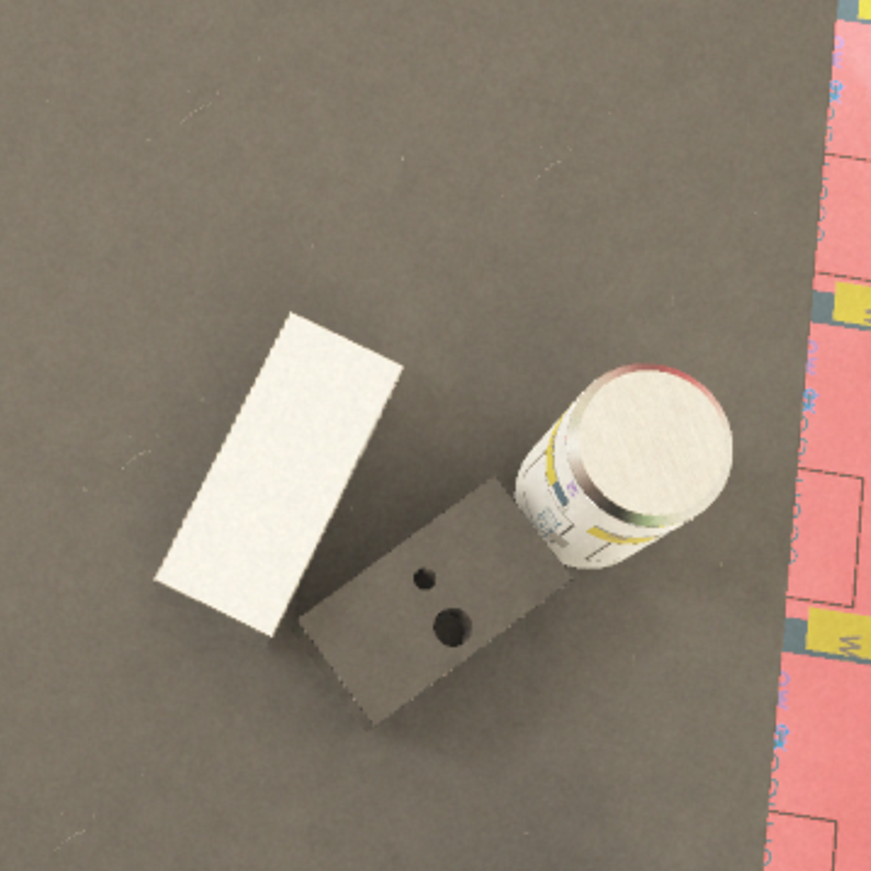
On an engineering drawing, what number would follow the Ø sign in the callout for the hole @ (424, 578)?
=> 1.0cm
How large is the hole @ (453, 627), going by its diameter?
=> 1.7cm
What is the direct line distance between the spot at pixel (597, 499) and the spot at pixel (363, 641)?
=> 12.2cm
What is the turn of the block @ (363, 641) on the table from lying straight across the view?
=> 37°
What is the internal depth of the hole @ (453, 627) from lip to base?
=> 2.4cm
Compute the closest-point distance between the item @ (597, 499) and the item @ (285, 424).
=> 6.8cm
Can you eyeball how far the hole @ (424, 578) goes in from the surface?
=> 1.8cm
